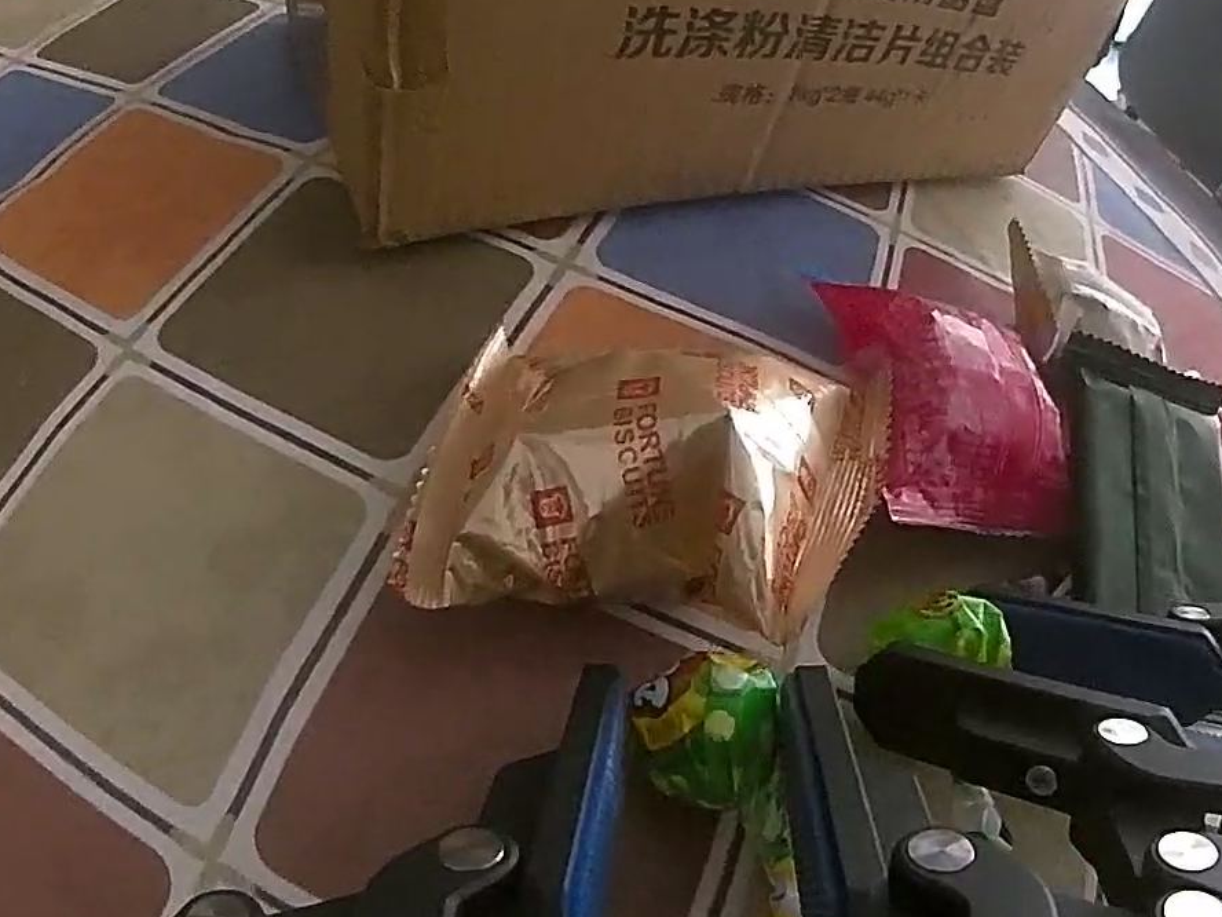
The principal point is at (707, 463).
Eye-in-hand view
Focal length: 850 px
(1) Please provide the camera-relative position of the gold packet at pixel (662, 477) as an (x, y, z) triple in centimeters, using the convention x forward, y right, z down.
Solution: (12.7, -0.6, 0.0)
